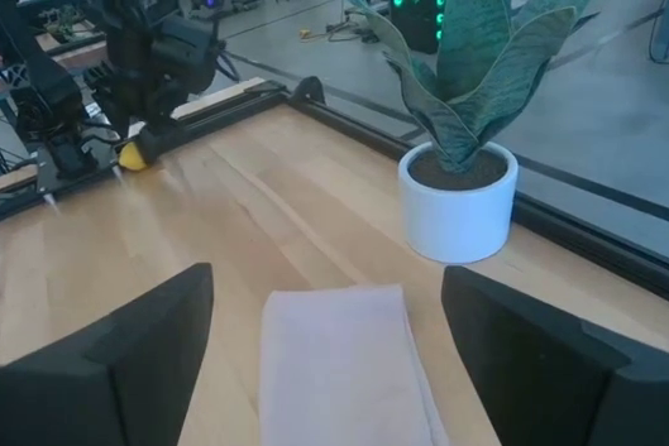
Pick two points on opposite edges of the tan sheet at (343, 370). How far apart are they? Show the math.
Physical span ≈ 11.6 cm
Edges: (259, 370), (424, 370)
Span in the image = 424 - 259 = 165 px
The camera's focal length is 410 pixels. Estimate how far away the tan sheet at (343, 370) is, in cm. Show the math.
Distance from the camera = focal length × physical span / span in the image = 410 × 11.6 / 165 = 28.8 cm
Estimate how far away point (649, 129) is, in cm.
179.5
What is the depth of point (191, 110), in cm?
77.8
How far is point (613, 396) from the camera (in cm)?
5.7
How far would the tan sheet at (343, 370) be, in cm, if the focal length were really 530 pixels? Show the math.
Distance from the camera = focal length × physical span / span in the image = 530 × 11.6 / 165 = 37.3 cm
